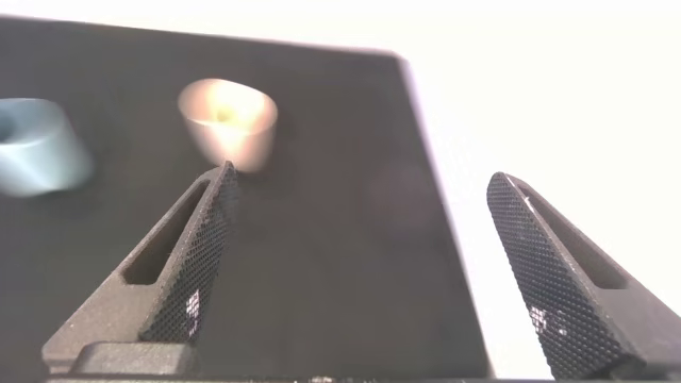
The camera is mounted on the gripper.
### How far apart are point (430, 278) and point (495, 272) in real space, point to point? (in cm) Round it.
10 centimetres.

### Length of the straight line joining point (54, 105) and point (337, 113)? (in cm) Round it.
42 centimetres.

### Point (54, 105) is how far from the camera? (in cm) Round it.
50 centimetres.

